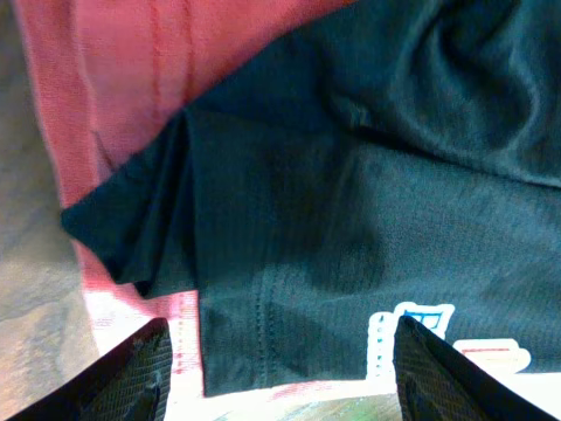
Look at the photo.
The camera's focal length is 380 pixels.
In this picture, the black cloth seen at (413, 163) is left of the gripper or right? From the hand's current position, the black cloth seen at (413, 163) is to the right.
Quick one: in the hand's frame, is the black cloth seen at (413, 163) up or down from the tool line, and how far? Measured in the wrist cam image, the black cloth seen at (413, 163)'s vertical distance from the end effector's aim line is 0.047 metres up.
